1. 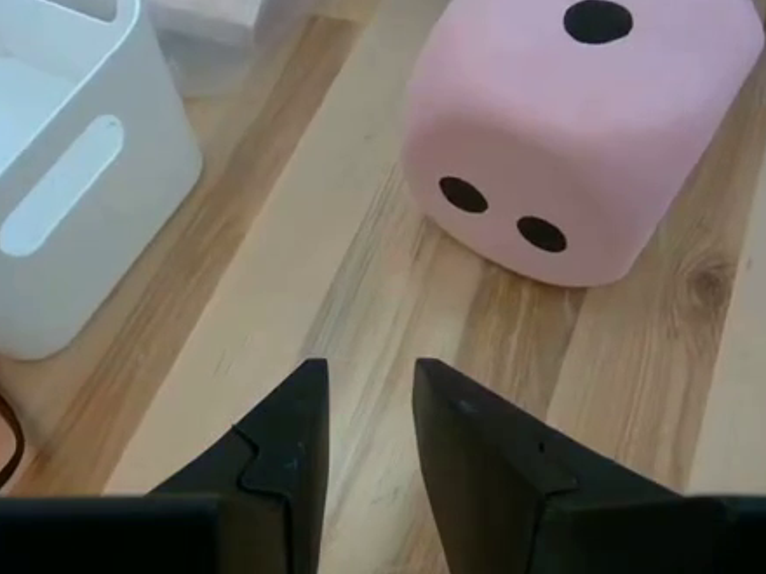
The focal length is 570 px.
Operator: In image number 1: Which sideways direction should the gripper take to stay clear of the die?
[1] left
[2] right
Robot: [1]
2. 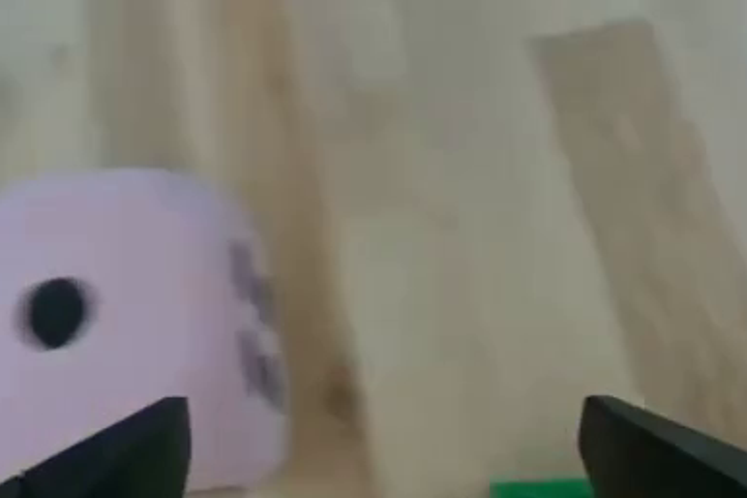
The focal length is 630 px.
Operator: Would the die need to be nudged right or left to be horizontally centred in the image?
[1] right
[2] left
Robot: [1]
